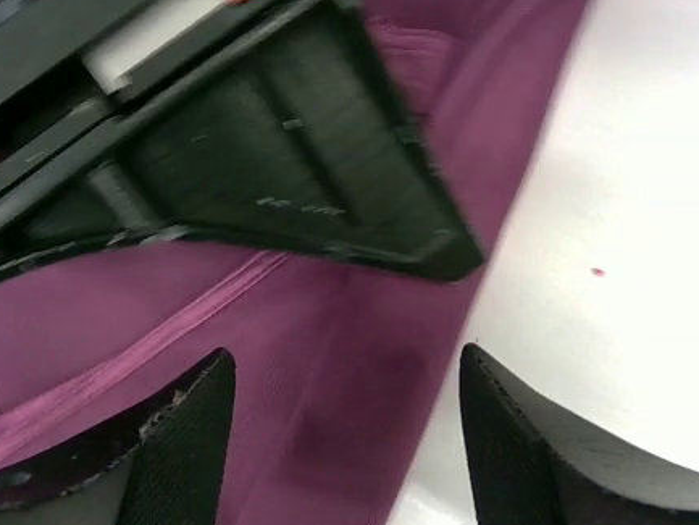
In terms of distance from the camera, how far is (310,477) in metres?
0.200

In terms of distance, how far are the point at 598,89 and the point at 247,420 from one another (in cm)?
14.8

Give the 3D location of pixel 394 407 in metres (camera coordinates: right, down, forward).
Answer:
(0.014, 0.044, 0.192)

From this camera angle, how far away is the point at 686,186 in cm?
16.6

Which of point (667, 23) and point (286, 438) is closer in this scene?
point (667, 23)

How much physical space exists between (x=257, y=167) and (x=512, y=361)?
9.2 centimetres

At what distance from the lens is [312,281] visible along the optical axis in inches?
8.05

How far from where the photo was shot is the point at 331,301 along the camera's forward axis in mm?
201

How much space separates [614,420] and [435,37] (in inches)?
4.76

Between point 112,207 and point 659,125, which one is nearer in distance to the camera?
point 112,207

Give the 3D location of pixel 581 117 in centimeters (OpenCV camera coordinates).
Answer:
(6.5, -4.1, 17.8)

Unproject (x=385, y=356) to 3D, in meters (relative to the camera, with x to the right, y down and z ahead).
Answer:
(0.011, 0.029, 0.194)

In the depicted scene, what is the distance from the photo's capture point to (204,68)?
123 millimetres

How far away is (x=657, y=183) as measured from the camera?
16.9 cm

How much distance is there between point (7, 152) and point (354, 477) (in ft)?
0.435

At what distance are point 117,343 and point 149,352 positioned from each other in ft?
0.053

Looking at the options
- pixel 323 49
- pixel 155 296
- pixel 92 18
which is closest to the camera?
pixel 92 18

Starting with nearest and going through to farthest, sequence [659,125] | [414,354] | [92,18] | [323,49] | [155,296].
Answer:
[92,18], [323,49], [659,125], [414,354], [155,296]

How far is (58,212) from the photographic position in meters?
0.131

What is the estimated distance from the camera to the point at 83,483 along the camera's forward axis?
73 millimetres

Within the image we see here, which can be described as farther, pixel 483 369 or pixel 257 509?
pixel 257 509

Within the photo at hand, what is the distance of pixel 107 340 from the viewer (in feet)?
0.776
